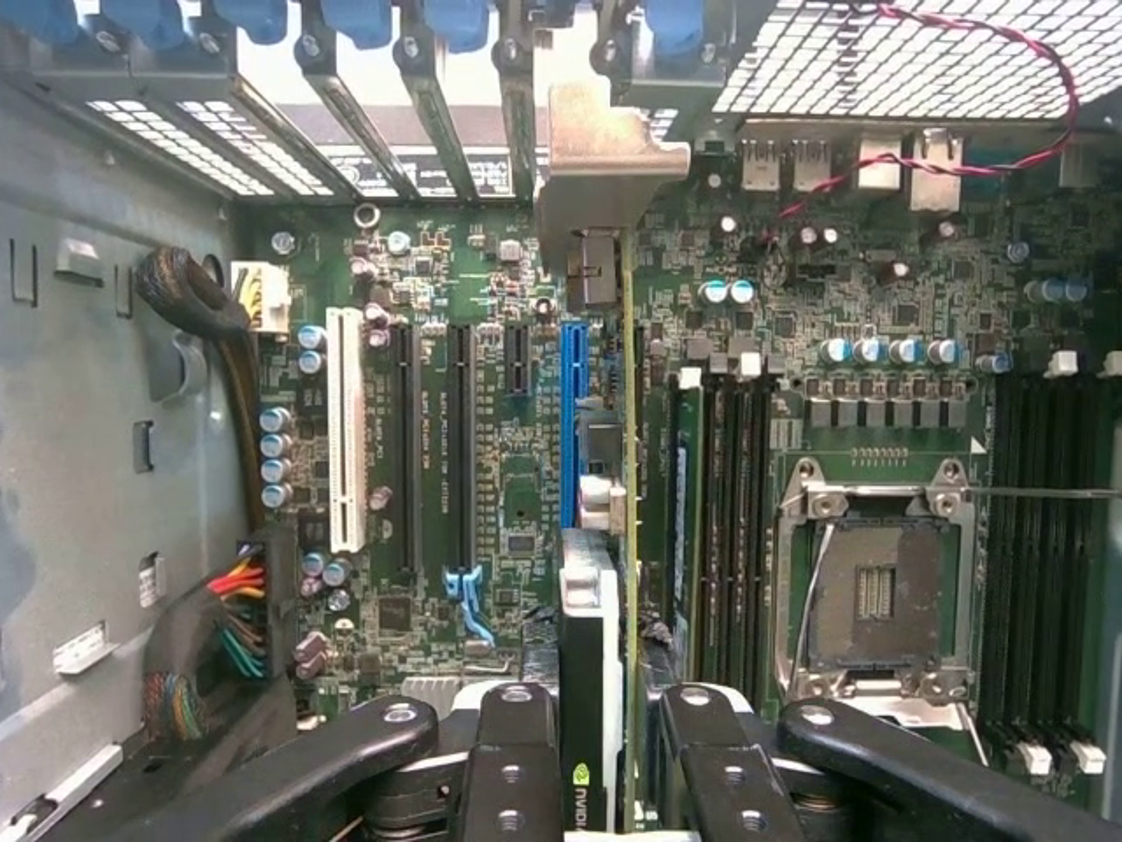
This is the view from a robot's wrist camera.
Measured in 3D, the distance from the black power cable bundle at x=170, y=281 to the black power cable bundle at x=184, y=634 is 99mm.
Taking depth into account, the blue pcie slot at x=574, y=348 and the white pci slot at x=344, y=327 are 81mm apart.
